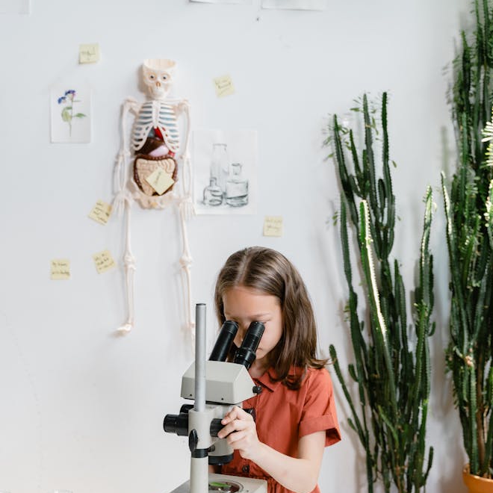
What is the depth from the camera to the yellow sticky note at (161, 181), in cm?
267.8
